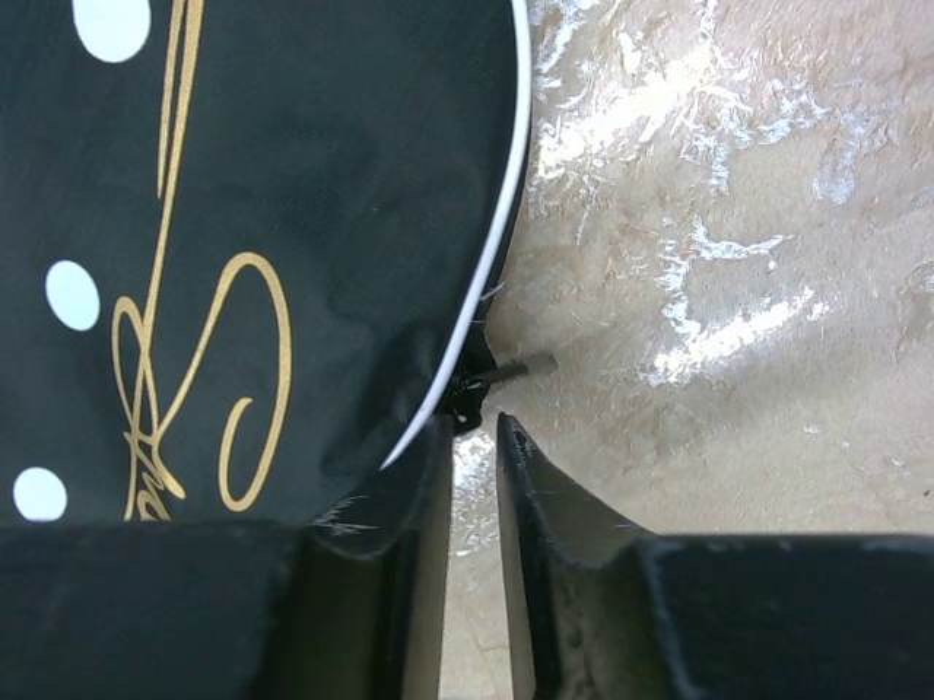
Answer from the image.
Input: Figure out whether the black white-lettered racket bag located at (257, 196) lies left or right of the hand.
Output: left
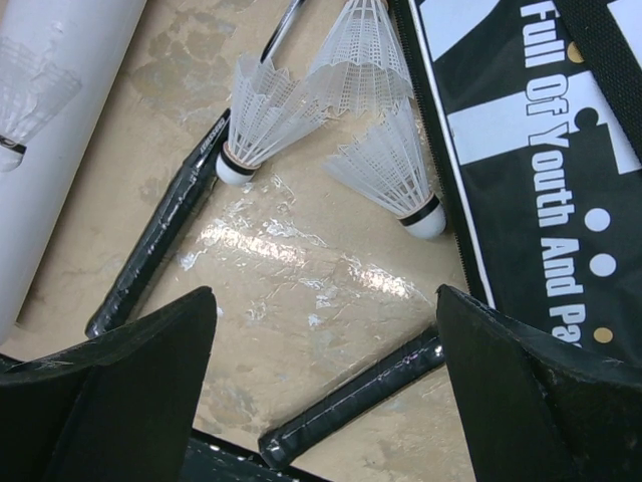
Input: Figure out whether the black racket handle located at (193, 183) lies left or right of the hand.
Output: left
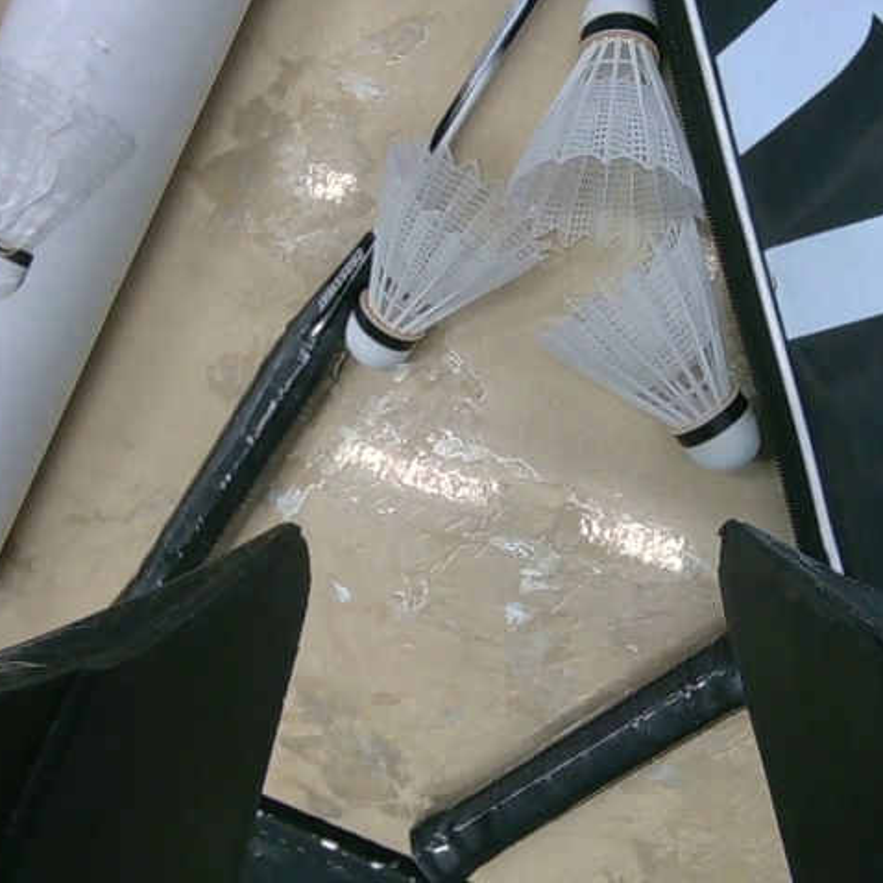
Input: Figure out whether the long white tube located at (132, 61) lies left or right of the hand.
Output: left
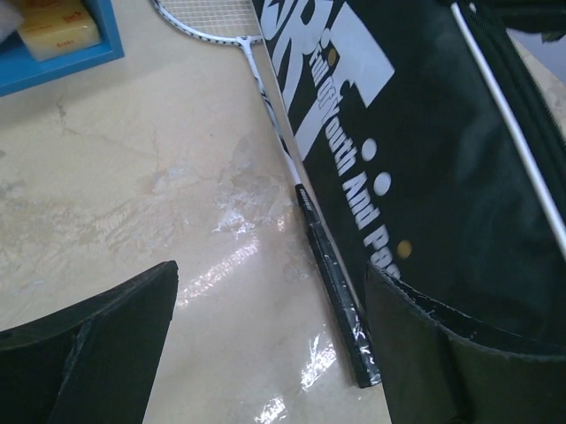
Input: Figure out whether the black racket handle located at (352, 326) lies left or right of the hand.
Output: right
